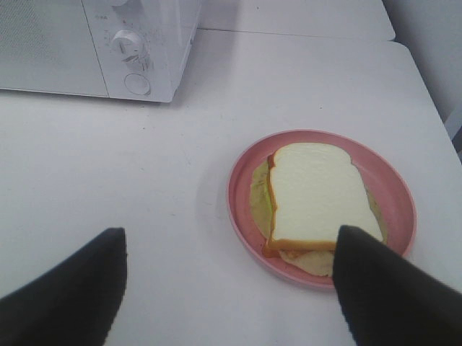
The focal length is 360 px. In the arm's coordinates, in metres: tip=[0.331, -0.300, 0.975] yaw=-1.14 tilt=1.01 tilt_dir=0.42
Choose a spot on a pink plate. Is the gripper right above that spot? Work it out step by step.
Pink plate: at (242, 205)
Spot straight below the gripper: below the image
Offset right in the image ≈ 0.025 m
Offset up in the image ≈ 0.159 m
Image right, in the arm's axes = (cos(yaw), sin(yaw)) = (cos(-1.14), sin(-1.14)) = (0.418, -0.909)
Image up, in the arm's axes = (-sin(yaw), cos(yaw)) = (0.909, 0.418)
Move = offset right × image right + offset up × image up = 0.025 × (0.418, -0.909) + 0.159 × (0.909, 0.418) = (0.155, 0.044) m
Target = tip + move = (0.331, -0.300) + (0.155, 0.044) = (0.486, -0.256) m
Distance to move = √(0.155² + 0.044²) = 0.161 m
Lined up (within 0.02 m)? 0.161 ≥ 0.02, so no
